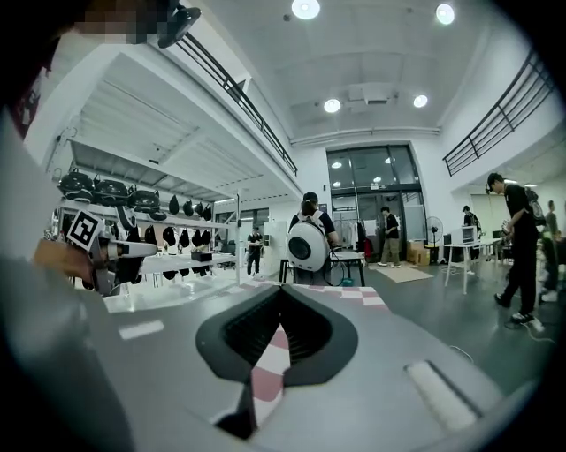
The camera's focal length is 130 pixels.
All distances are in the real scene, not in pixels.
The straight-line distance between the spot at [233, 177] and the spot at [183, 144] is 6 feet.
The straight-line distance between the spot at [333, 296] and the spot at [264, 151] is 8 feet.
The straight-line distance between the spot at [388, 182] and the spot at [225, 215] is 24 feet.
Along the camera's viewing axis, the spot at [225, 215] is 21 feet out.
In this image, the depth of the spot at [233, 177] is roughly 11 feet.
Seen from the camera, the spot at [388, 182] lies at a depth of 13 feet.
